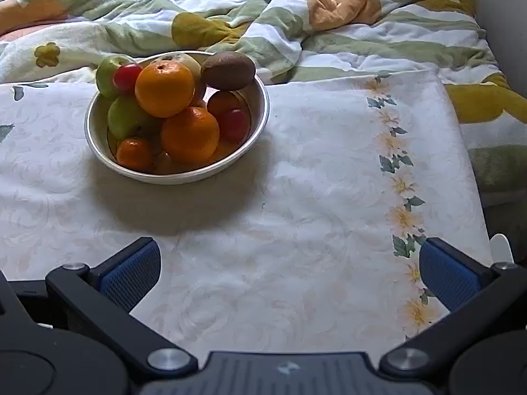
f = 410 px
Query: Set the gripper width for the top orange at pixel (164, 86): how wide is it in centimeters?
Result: 5.4
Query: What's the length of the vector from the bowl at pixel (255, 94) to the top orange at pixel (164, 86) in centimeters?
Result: 11.0
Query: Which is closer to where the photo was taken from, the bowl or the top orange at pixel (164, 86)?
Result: top orange
